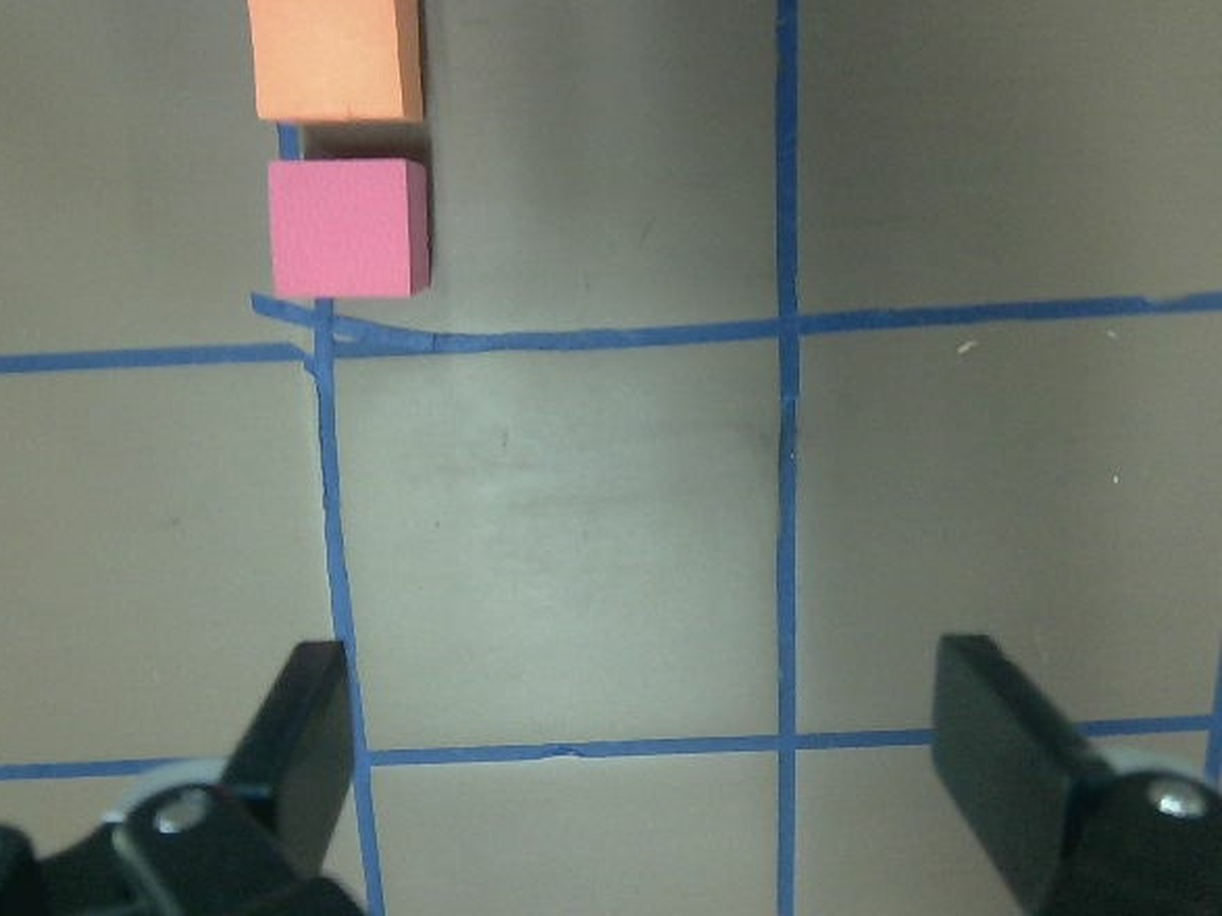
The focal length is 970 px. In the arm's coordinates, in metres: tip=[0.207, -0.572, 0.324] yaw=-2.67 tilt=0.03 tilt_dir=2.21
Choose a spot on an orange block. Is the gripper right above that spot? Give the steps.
Orange block: pixel (336, 42)
Going straight down, the gripper lands at: (607, 332)
Error right in the picture ≈ -0.111 m
Error up in the picture ≈ 0.132 m
Picture right, in the arm's axes = (cos(yaw), sin(yaw)) = (cos(-2.67), sin(-2.67)) = (-0.891, -0.454)
Picture up, in the arm's axes = (-sin(yaw), cos(yaw)) = (0.454, -0.891)
Move = error right × picture right + error up × picture up = -0.111 × (-0.891, -0.454) + 0.132 × (0.454, -0.891) = (0.159, -0.067) m
Target = tip + move = (0.207, -0.572) + (0.159, -0.067) = (0.366, -0.639) m
Distance to move = √(0.159² + (-0.067)²) = 0.173 m
Lined up (within 0.02 m)? 0.173 ≥ 0.02, so no
